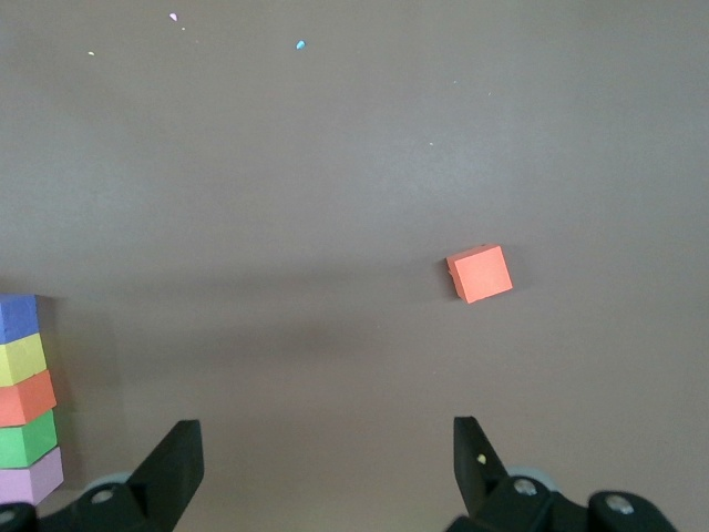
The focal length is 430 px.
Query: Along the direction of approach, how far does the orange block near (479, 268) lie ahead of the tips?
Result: 15.4 inches.
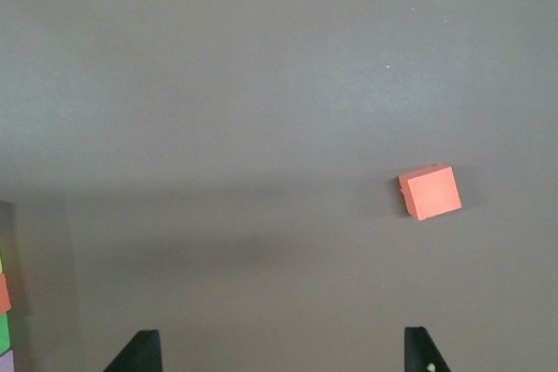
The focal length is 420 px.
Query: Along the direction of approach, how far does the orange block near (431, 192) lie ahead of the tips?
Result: 15.7 inches.
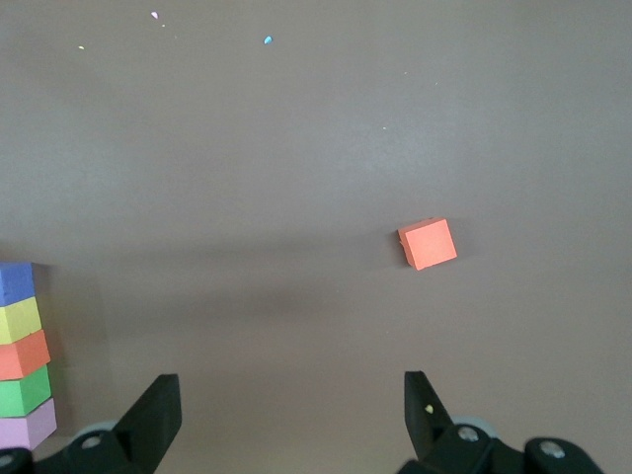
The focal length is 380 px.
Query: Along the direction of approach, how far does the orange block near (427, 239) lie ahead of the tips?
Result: 15.4 inches.
